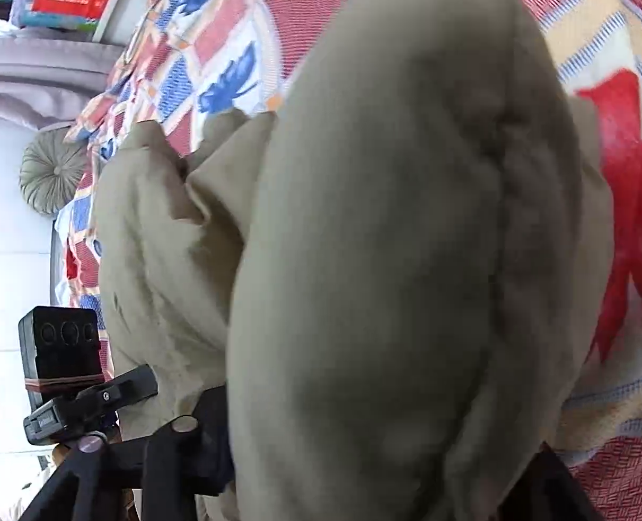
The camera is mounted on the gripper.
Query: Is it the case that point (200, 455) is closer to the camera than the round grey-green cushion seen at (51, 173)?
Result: yes
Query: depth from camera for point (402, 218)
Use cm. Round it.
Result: 6 cm
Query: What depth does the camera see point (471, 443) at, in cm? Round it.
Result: 6 cm
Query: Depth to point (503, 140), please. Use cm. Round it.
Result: 6 cm
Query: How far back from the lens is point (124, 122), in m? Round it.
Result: 0.61 m
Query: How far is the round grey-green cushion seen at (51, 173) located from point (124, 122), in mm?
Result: 612 mm
